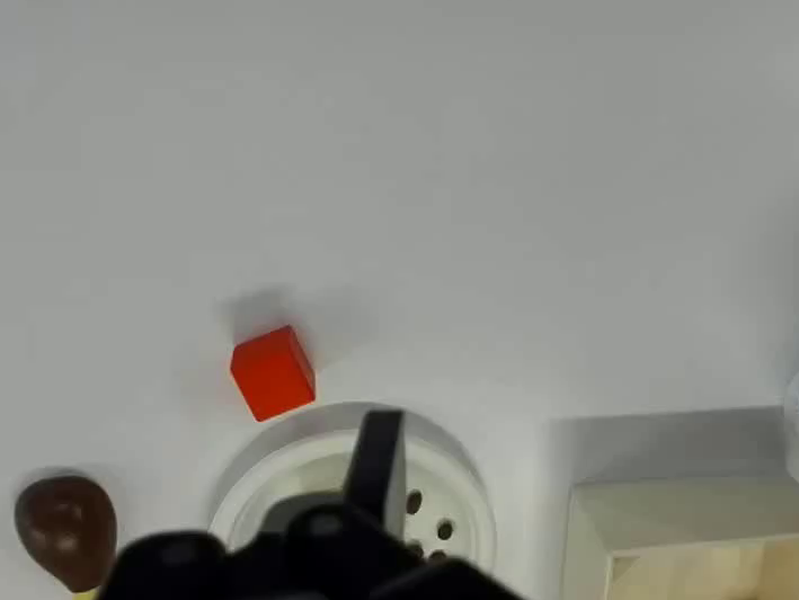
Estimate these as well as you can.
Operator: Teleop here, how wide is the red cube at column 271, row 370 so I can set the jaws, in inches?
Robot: Around 1.3 in.
